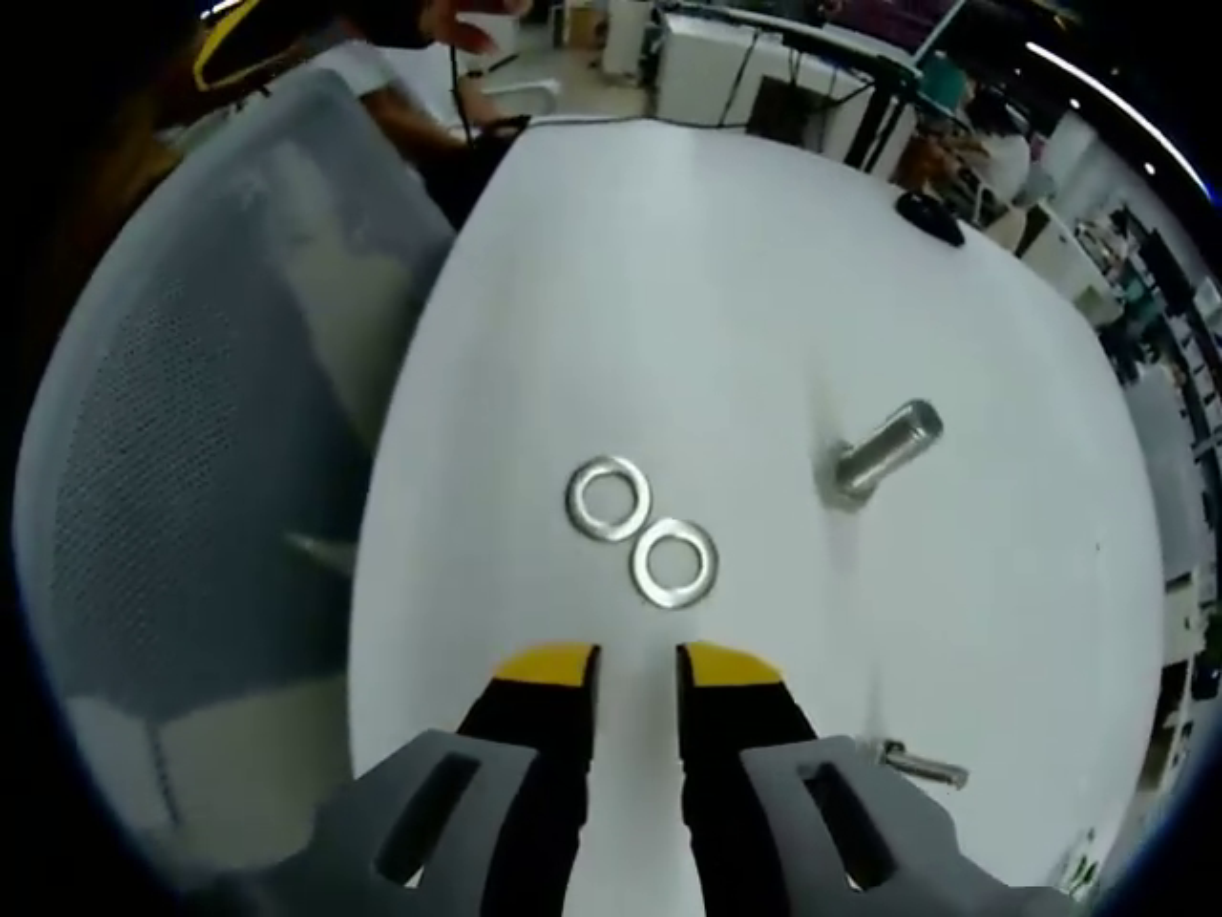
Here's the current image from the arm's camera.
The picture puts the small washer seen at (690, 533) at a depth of sixteen centimetres.
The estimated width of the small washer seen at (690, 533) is four centimetres.
